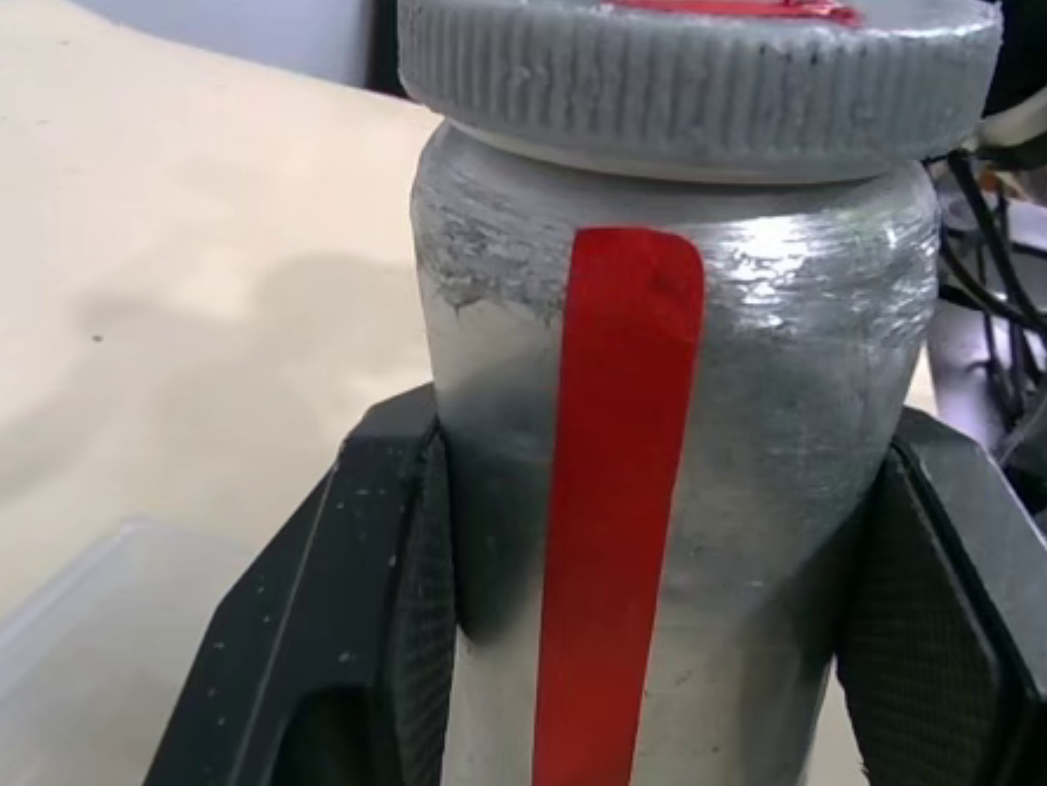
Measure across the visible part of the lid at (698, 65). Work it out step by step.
True size ≈ 4.3 cm
Edges: (399, 38), (984, 92)
Size in the image = √((984 − 399)² + (92 − 38)²) = 587 px
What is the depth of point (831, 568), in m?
0.08
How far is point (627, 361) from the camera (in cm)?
6.5
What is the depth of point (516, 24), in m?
0.06
